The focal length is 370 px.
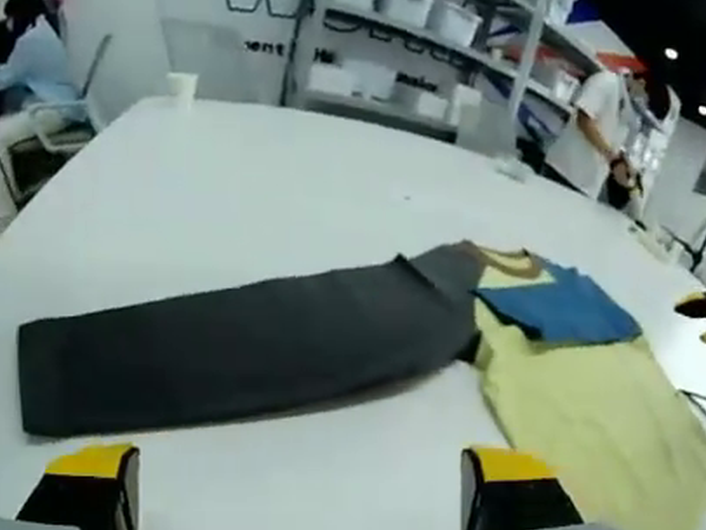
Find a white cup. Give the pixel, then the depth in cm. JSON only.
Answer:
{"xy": [185, 86], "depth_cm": 69.1}

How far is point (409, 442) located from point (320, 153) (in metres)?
0.530

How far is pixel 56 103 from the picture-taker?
1182mm

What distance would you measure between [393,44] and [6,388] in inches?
116.33

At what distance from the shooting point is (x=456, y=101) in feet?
7.423

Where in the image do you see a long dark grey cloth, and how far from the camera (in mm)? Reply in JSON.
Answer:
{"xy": [244, 344], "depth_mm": 216}

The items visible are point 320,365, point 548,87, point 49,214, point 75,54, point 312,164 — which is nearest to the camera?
point 320,365

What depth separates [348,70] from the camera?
213.5 cm

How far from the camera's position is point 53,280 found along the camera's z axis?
20.5cm

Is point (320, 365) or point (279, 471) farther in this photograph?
point (320, 365)

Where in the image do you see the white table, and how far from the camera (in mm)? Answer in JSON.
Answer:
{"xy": [261, 185], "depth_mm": 438}

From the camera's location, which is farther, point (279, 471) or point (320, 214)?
point (320, 214)

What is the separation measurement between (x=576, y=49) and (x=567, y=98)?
18.24 inches

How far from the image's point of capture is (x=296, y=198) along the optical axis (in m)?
0.427

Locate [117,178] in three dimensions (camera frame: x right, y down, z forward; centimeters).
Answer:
(-27.4, -10.8, 36.5)

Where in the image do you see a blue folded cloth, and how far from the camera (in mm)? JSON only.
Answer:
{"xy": [555, 303], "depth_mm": 392}

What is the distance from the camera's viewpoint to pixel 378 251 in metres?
0.372

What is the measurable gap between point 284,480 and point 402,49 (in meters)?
2.964

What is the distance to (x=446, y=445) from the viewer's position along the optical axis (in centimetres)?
19.7

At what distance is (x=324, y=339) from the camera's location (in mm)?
241

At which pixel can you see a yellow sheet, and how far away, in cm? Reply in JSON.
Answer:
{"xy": [600, 419], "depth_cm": 24.9}

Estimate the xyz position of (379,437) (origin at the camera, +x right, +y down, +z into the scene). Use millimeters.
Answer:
(17, 95, 191)
